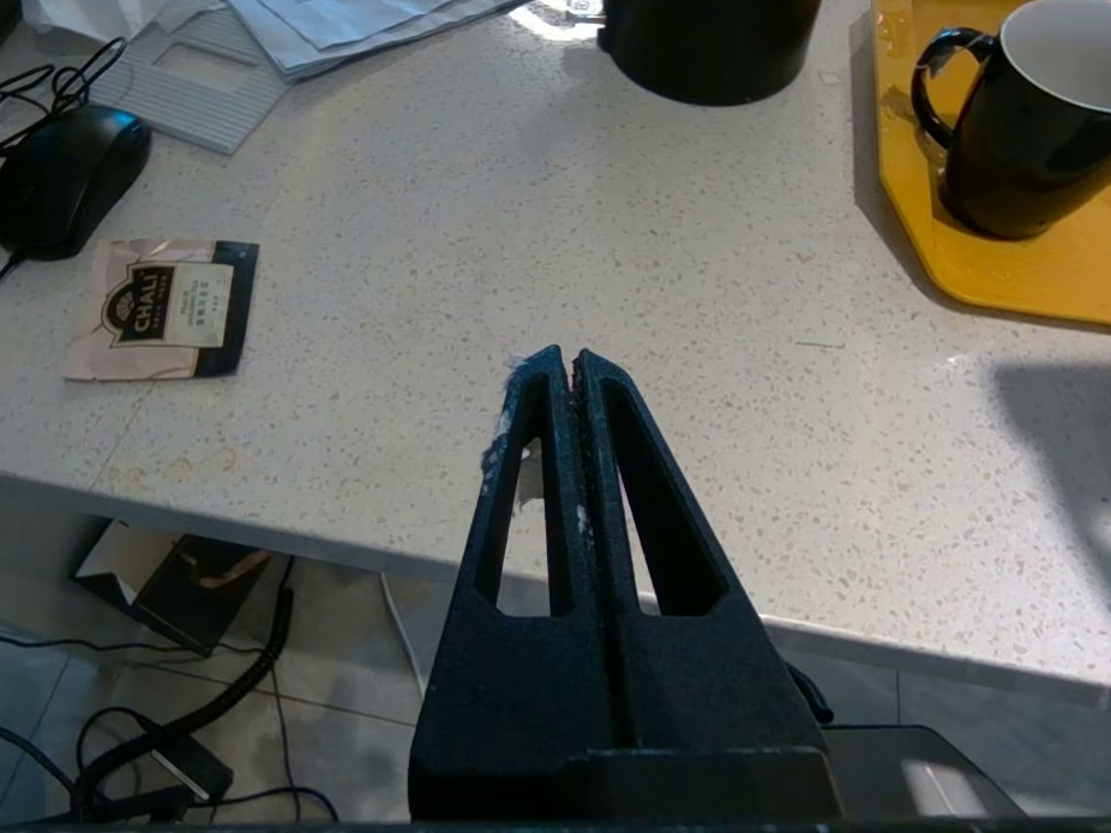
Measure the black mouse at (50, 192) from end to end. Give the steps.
True size: about 11.1 cm
Opposite edges: (6, 249), (115, 109)
Size in pixels = sqrt((115 - 6)^2 + (249 - 109)^2) = 177 px
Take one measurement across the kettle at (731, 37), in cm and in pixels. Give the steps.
True size: about 13.7 cm
Opposite edges: (598, 37), (809, 37)
Size in pixels = 809 - 598 = 211 px
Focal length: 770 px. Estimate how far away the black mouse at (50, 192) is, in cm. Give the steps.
Depth = focal length * true size / size in pixels = 770 * 11.1 / 177 = 48.3 cm
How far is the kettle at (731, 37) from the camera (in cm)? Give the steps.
Depth = focal length * true size / size in pixels = 770 * 13.7 / 211 = 50.0 cm
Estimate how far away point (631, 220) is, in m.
0.455
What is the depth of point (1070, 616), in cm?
33.0
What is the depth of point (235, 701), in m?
1.182
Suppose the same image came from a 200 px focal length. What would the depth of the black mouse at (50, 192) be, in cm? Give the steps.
Depth = focal length * true size / size in pixels = 200 * 11.1 / 177 = 12.5 cm
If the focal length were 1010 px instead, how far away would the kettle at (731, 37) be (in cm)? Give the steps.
Depth = focal length * true size / size in pixels = 1010 * 13.7 / 211 = 65.6 cm
